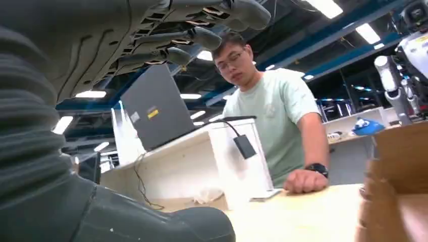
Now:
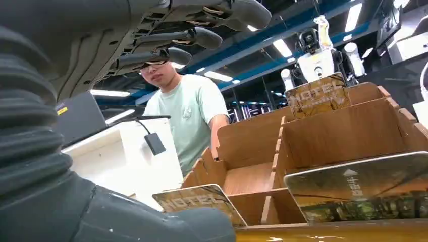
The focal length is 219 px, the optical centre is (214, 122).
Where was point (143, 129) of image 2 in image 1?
[231, 131]
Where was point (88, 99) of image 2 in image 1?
[176, 100]
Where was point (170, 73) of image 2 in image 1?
[250, 71]
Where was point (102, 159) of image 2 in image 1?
[185, 159]
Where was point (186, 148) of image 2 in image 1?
[270, 150]
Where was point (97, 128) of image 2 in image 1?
[186, 130]
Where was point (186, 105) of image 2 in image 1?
[270, 104]
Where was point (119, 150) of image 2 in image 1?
[204, 153]
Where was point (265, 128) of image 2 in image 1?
out of view
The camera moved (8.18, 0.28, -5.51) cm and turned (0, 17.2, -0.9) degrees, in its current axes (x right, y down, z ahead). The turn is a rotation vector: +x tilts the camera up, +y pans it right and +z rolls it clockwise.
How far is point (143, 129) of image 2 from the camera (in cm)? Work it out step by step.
Match in image 1: (231, 131)
Lens distortion: small
Without the rotation = (231, 131) rotated by (0, -17.2, 0.9) degrees = (164, 131)
Parallax in x = 164 - 143 = 21 px
Pixels from centre = 164 - 214 = -50 px
Depth = (focal length * move right - pixels from centre * move ahead) / parallax = (219 * 8.18 - (-50) * (-5.51)) / 21 = (1791.42 - 275.5) / 21 = 1515.92 / 21 = 72.2 cm
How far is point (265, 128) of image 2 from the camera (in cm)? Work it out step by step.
Match in image 1: out of view, so can't triangulate
Depth by eye ≈ 28.6 cm
